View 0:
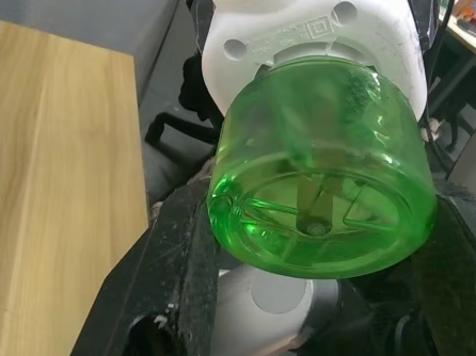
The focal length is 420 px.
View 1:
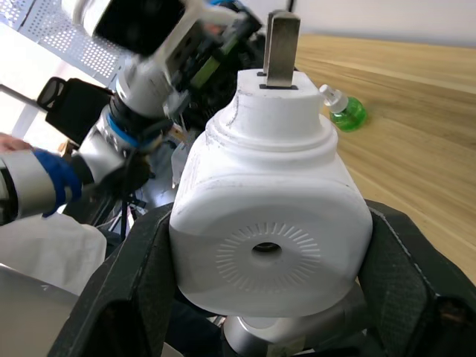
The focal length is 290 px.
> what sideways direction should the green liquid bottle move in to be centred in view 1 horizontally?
left
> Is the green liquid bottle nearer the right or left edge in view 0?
right
